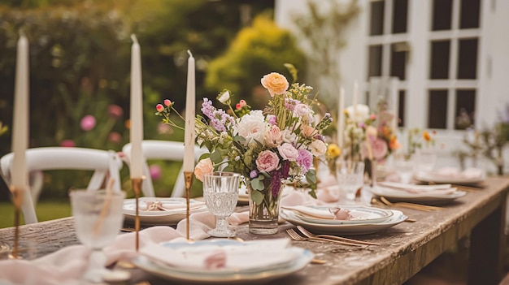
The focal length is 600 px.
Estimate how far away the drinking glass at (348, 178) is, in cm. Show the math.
Edge pixels: (350, 160), (350, 201)
Actual size: about 12.8 cm
Apparent size = 201 - 160 = 41 px
Distance from the camera = focal length * actual size / apparent size = 600 * 12.8 / 41 = 187.3 cm
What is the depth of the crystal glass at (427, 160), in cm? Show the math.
Edge pixels: (426, 149), (426, 172)
Actual size: about 9.7 cm
Apparent size = 172 - 149 = 23 px
Distance from the camera = focal length * actual size / apparent size = 600 * 9.7 / 23 = 253.0 cm
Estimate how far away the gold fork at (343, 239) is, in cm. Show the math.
Edge pixels: (296, 227), (378, 245)
Actual size: about 19.0 cm
Apparent size = sqrt((378 - 296)^2 + (245 - 227)^2) = 84 px
Distance from the camera = focal length * actual size / apparent size = 600 * 19.0 / 84 = 135.7 cm
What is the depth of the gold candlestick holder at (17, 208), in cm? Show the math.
Edge pixels: (17, 188), (17, 258)
Actual size: about 11.2 cm
Apparent size = 258 - 188 = 70 px
Distance from the camera = focal length * actual size / apparent size = 600 * 11.2 / 70 = 96.0 cm
